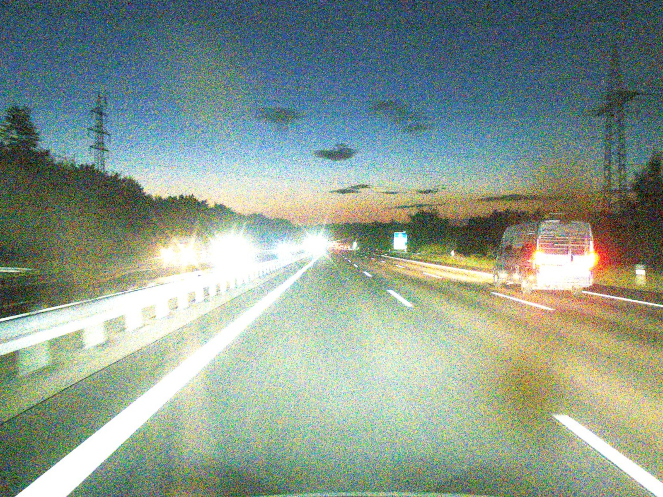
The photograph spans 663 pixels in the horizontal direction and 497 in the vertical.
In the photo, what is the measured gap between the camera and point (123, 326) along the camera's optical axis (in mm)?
12910

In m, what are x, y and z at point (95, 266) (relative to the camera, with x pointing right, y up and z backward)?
(-22.07, -1.63, -63.34)

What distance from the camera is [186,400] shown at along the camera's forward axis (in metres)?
6.77

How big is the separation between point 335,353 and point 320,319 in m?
4.41

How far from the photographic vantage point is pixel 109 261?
69.2 meters

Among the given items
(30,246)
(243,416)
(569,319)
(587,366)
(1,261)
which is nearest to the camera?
(243,416)

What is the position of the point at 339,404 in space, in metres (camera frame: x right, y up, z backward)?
(0.08, -1.47, -6.59)

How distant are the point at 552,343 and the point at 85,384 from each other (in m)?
7.32

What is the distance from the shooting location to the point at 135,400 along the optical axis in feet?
21.6

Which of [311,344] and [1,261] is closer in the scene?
[311,344]

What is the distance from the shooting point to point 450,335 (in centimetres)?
1190

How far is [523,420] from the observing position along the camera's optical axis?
6013mm

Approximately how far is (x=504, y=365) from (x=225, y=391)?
3875 mm

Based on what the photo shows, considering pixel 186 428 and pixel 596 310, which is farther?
pixel 596 310

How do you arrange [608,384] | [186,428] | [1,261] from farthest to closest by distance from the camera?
1. [1,261]
2. [608,384]
3. [186,428]

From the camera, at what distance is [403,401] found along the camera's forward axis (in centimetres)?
673

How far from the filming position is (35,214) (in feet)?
195

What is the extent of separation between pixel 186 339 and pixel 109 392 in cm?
366

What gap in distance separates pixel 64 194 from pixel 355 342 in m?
64.9

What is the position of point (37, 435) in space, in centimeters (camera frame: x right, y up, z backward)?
(-235, -143, -541)

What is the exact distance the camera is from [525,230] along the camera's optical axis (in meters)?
23.8

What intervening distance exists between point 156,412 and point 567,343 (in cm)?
737

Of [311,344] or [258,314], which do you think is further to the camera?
[258,314]
